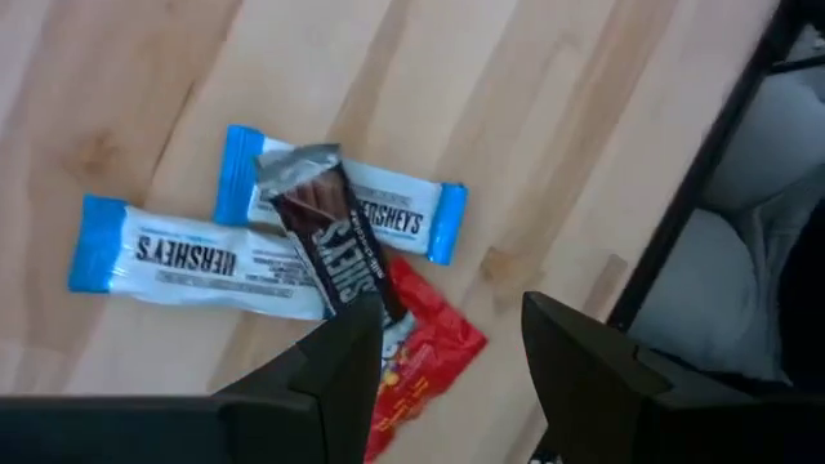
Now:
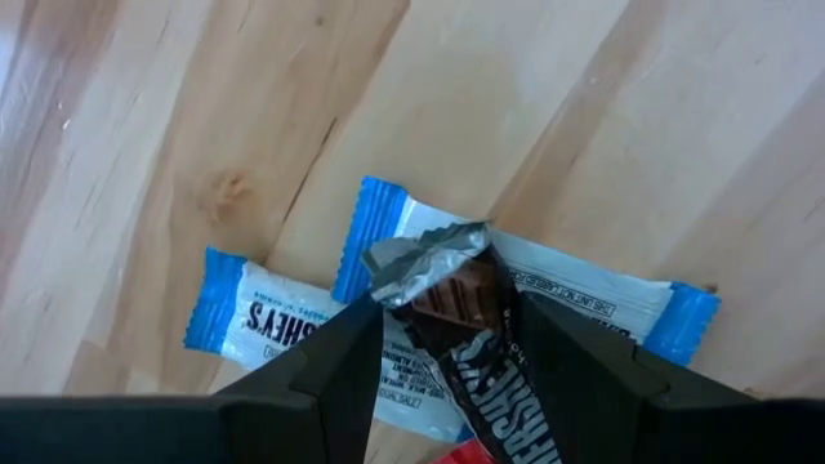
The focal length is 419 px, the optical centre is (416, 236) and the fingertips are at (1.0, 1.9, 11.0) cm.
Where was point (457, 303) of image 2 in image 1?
[316, 199]
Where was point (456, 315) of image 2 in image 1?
[316, 206]
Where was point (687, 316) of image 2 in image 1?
[453, 201]
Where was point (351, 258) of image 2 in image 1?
[225, 188]
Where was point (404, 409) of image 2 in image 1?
[279, 300]
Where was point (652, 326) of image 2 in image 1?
[435, 211]
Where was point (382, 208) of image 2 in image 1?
[246, 147]
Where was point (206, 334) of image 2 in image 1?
[92, 275]
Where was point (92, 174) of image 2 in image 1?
out of view
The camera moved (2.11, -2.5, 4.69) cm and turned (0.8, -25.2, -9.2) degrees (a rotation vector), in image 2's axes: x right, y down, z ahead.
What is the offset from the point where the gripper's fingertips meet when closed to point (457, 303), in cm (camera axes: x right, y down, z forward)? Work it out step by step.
Same point in image 1: (316, 199)
Lens distortion: small
Corrected for the turn = (316, 199) rotated by (-0.8, 25.2, 9.2) degrees = (509, 205)
Disparity in y = 205 − 303 = -98 px
Pixels from centre = 205 − 236 = -31 px
Depth = (focal length × move down − pixels from centre × move ahead) ÷ disparity = (419 × (-2.5) − (-31) × 4.69) ÷ (-98) = (-1047.5 − (-145.39)) ÷ (-98) = -902.11 ÷ (-98) = 9.2 cm
Right of the camera = (x − centre x) × depth ÷ focal length = (457 − 416) × 9.2 ÷ 419 = 0.9 cm
Down from the camera = (y − centre y) × depth ÷ focal length = (303 − 236) × 9.2 ÷ 419 = 1.5 cm
From the fingertips = (right, down, depth) − fingertips = (0.9, 1.5, 9.2) − (1.0, 1.9, 11.0) = (-0.1, -0.4, -1.8) cm
Would the fingertips close on that exact spot? yes
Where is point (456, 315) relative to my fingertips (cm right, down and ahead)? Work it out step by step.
Same point in image 1: (316, 206)
Lens distortion: small
Corrected for the turn = (316, 206) rotated by (-0.8, 25.2, 9.2) degrees = (508, 211)
Disparity in y = 211 − 315 = -104 px
Pixels from centre = 211 − 236 = -25 px
Depth = (focal length × move down − pixels from centre × move ahead) ÷ disparity = (419 × (-2.5) − (-25) × 4.69) ÷ (-104) = (-1047.5 − (-117.25)) ÷ (-104) = -930.25 ÷ (-104) = 8.9 cm
Right of the camera = (x − centre x) × depth ÷ focal length = (456 − 416) × 8.9 ÷ 419 = 0.8 cm
Down from the camera = (y − centre y) × depth ÷ focal length = (315 − 236) × 8.9 ÷ 419 = 1.7 cm
From the fingertips = (right, down, depth) − fingertips = (0.8, 1.7, 8.9) − (1.0, 1.9, 11.0) = (-0.2, -0.2, -2.1) cm
Would the fingertips close on that exact spot? yes
